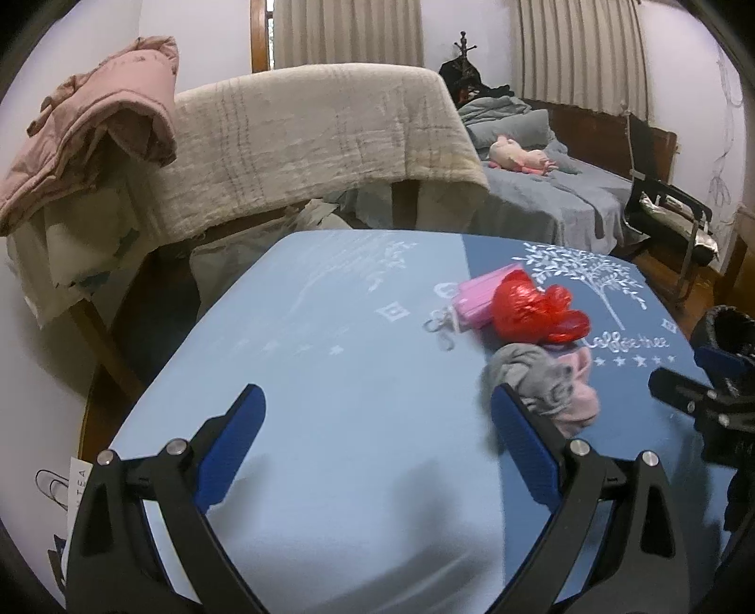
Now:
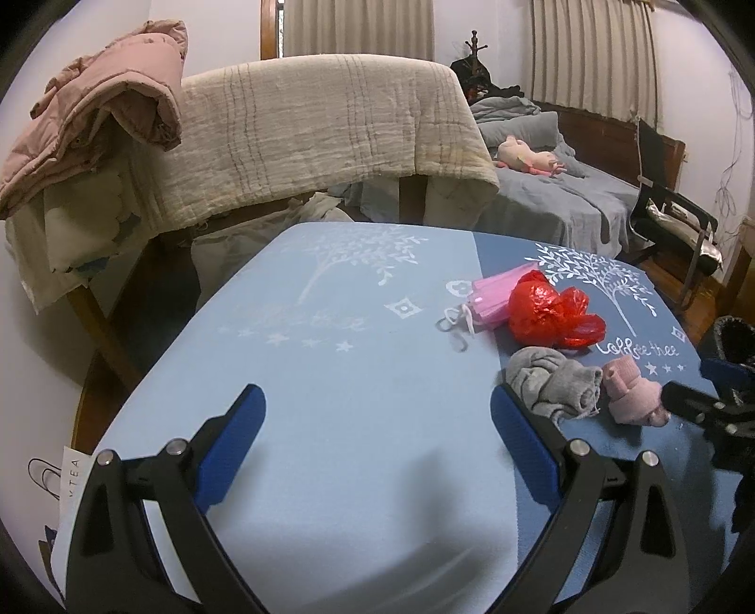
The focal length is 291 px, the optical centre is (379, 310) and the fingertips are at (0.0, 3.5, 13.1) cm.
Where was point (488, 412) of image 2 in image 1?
[472, 410]
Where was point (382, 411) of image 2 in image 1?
[373, 412]
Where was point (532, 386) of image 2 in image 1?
[510, 381]
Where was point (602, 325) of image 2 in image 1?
[586, 320]
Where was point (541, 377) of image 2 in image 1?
[519, 372]
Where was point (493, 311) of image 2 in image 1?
[478, 311]
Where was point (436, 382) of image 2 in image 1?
[423, 381]
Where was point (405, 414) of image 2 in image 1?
[394, 414]
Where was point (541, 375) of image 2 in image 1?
[519, 371]
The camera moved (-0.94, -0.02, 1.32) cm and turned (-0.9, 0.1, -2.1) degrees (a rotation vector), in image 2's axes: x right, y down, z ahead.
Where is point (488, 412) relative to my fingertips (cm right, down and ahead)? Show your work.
Match in image 1: (472, 410)
Lens distortion: too large to triangulate
Depth by eye: about 17.1 cm
Right of the camera: about 7.0 cm
Down from the camera: about 6.6 cm
From the fingertips = (right, down, depth) - fingertips = (7.0, 6.6, 17.1) - (0.0, 3.5, 13.1) = (7.0, 3.1, 4.0) cm
Between the fingers? no
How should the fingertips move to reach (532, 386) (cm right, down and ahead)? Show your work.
Match in image 1: (510, 381)
Lens distortion: too large to triangulate
Depth by eye: about 14.9 cm
Right of the camera: about 8.9 cm
Down from the camera: about 4.4 cm
From the fingertips = (right, down, depth) - fingertips = (8.9, 4.4, 14.9) - (0.0, 3.5, 13.1) = (8.9, 0.9, 1.8) cm
Between the fingers? no
